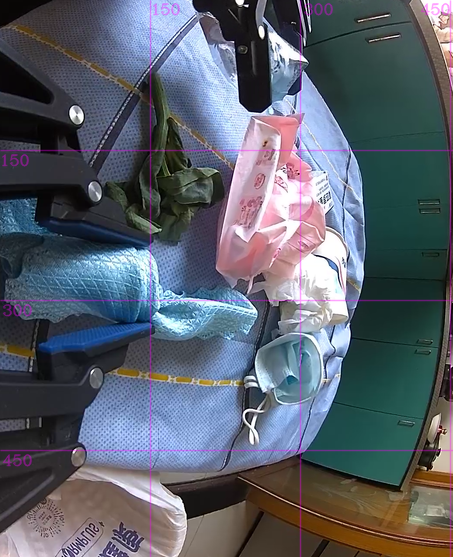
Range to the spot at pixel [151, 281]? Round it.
Looks like 11 centimetres.
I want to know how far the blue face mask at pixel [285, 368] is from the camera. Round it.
Maybe 20 centimetres.
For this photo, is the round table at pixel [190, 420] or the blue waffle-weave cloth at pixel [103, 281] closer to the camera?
The blue waffle-weave cloth is nearer.
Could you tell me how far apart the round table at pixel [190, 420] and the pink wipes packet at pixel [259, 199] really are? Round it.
It's about 16 centimetres.
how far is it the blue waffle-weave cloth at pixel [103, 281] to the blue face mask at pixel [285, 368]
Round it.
Just about 16 centimetres.
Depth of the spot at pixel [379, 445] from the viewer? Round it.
Its depth is about 115 centimetres.
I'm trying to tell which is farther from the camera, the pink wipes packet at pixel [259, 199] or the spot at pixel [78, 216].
The more distant is the pink wipes packet at pixel [259, 199].
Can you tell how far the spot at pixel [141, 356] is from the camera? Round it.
14 centimetres from the camera.
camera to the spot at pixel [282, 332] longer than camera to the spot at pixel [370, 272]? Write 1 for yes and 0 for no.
0
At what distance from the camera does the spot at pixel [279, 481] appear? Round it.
Close to 104 centimetres.
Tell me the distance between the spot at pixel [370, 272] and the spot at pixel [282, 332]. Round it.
Around 167 centimetres, point to point.
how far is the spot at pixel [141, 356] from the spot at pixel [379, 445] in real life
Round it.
Roughly 168 centimetres in a straight line.
